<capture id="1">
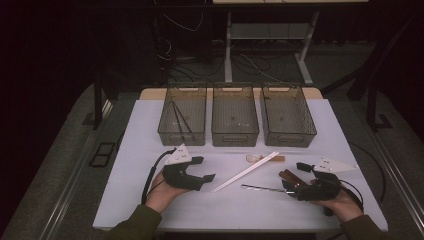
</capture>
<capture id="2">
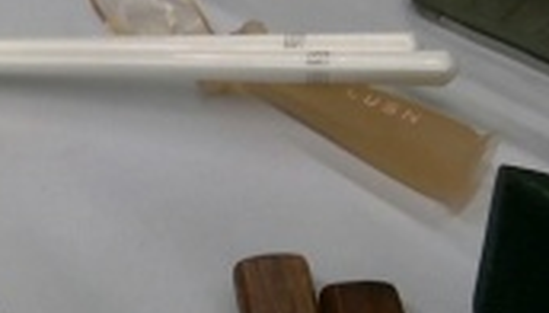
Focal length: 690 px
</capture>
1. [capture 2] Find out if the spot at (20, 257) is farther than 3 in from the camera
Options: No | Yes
Yes
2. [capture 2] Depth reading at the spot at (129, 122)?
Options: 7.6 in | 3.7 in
7.6 in
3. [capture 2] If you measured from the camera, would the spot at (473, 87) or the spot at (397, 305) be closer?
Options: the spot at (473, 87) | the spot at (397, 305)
the spot at (397, 305)
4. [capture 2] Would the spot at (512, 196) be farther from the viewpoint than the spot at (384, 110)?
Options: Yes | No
No
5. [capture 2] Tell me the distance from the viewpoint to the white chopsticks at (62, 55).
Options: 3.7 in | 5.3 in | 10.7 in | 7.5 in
7.5 in
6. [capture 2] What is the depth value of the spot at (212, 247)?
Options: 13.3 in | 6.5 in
6.5 in
